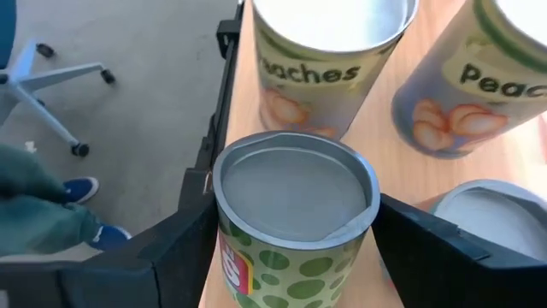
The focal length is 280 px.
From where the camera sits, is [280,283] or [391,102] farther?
[391,102]

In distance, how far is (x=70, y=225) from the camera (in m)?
0.897

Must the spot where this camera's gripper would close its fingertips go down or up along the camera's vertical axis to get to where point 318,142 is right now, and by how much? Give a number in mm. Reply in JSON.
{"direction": "up", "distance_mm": 24}

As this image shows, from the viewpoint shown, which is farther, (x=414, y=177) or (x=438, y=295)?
(x=414, y=177)

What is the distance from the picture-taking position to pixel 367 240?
0.546 ft

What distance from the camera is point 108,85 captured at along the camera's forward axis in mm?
1364

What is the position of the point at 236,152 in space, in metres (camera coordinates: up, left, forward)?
(0.001, 0.014, 0.109)

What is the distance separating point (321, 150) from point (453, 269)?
63 millimetres

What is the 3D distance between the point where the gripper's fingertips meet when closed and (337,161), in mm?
24

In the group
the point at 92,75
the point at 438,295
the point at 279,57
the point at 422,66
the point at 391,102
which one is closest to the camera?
the point at 438,295

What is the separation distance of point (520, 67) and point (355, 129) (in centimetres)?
9.5

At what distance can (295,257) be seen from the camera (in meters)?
0.082

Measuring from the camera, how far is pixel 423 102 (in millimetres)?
162

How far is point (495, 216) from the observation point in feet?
0.392

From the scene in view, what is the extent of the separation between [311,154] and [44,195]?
3.900 ft

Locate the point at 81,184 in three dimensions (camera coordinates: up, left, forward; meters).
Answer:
(-0.118, 0.796, 1.155)

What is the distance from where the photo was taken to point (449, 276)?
6.5 cm

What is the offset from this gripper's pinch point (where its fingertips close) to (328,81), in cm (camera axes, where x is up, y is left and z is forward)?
(4.9, -1.3, 0.6)

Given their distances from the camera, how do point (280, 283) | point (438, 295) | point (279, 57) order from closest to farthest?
point (438, 295) → point (280, 283) → point (279, 57)

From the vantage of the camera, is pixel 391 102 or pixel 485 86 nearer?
pixel 485 86

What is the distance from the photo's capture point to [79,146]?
1211mm

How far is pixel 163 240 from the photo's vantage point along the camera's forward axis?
0.068m

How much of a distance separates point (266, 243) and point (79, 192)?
4.361ft

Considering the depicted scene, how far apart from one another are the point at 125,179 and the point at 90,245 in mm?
303

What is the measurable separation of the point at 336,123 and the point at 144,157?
1.226 metres

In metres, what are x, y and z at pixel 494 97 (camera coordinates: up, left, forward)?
(0.027, -0.103, 0.127)

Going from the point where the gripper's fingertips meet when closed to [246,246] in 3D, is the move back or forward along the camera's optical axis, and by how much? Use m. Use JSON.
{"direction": "back", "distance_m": 0.022}
